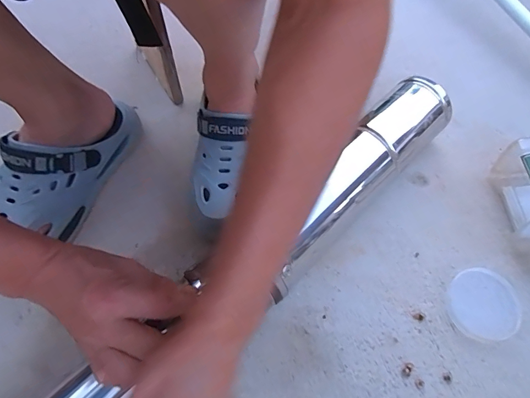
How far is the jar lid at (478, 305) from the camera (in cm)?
42.8
